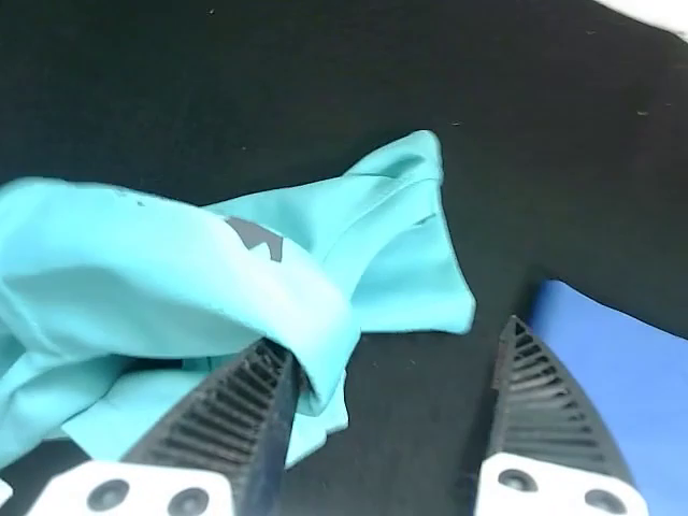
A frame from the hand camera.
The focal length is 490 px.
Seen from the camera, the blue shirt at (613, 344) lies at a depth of 261 millimetres.
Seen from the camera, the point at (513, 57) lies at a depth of 288 millimetres.
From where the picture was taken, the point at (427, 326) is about 259 millimetres away.
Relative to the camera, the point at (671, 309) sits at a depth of 277 millimetres.
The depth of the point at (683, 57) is 297 millimetres.
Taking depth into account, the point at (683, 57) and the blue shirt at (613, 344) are 184 millimetres apart.
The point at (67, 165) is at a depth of 261 millimetres.
